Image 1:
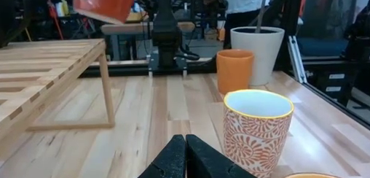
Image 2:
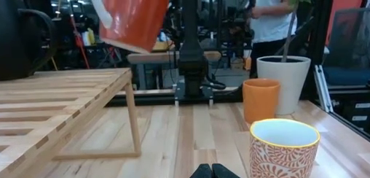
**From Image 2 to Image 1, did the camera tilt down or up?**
down

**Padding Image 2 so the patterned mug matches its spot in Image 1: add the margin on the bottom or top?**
bottom

